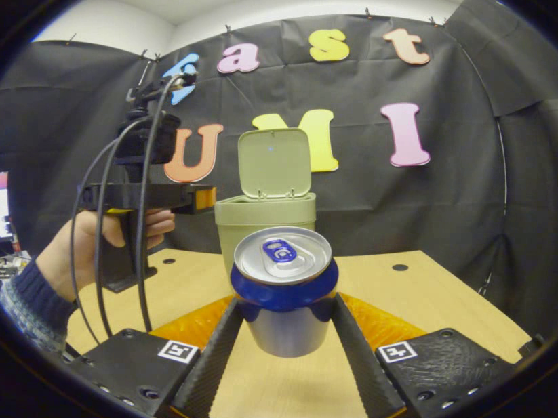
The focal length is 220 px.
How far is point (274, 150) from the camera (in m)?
0.555
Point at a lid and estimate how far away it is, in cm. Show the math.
Position in the image: (274, 148)
Edges: (238, 166), (309, 161)
Apparent size = sqrt((309 - 238)**2 + (166 - 161)**2) = 71 px
Physical size ~ 19.2 cm
Depth = focal length * physical size / apparent size = 220 * 19.2 / 71 = 59.5 cm
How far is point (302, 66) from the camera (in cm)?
81.7
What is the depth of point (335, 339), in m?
0.335
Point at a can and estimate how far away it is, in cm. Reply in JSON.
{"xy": [285, 270], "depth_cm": 10.6}
